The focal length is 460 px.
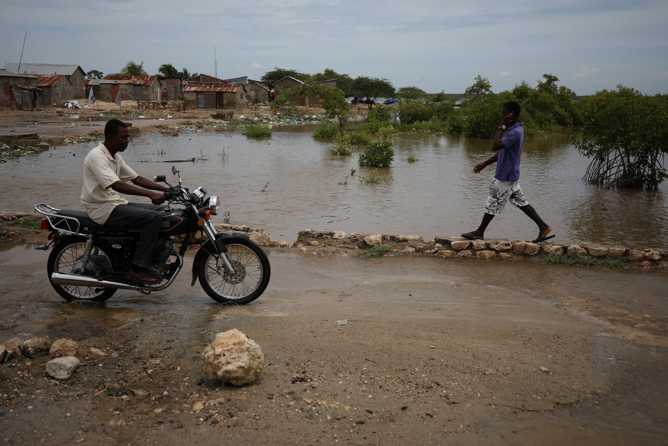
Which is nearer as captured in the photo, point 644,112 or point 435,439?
point 435,439

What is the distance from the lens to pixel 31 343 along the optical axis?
3206 millimetres

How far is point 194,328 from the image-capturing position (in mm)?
3951

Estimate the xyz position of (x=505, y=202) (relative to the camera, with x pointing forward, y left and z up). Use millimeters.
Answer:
(6820, -2515, 297)

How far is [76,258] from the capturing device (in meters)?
4.61

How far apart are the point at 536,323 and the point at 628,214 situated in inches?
321

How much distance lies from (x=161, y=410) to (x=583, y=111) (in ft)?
49.6

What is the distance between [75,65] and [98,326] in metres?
59.8

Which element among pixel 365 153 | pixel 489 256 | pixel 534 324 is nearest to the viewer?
pixel 534 324

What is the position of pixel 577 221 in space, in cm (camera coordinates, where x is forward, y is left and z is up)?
(990, -518, 4)

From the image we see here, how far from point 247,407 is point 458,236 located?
5406 mm

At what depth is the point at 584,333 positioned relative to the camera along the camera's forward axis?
13.1 feet

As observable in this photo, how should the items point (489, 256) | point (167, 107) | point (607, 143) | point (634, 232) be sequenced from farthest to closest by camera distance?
point (167, 107) > point (607, 143) > point (634, 232) > point (489, 256)

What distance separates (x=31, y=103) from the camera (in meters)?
41.3

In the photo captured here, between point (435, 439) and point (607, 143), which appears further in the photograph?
point (607, 143)

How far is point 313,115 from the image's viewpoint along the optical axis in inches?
2147

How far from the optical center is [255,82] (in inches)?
2650

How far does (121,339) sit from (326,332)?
5.29ft

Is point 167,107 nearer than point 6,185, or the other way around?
point 6,185

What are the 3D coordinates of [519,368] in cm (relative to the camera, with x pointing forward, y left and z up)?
(331, -132, -104)

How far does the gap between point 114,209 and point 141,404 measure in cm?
217

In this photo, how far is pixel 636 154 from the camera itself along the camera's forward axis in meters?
13.6

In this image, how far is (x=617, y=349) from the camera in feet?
12.1
